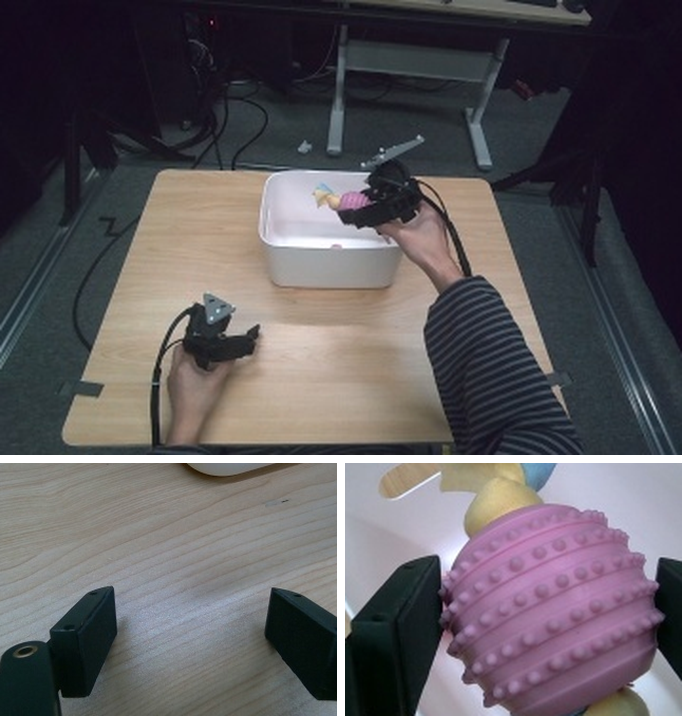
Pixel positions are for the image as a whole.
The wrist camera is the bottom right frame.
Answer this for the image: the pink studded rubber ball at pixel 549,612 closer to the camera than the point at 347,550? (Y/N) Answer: Y.
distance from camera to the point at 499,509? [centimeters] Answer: 10.0
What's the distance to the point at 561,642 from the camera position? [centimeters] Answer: 8.0
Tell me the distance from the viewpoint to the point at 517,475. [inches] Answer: 4.3
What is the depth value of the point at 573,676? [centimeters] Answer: 8.1
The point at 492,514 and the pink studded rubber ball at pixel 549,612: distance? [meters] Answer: 0.036
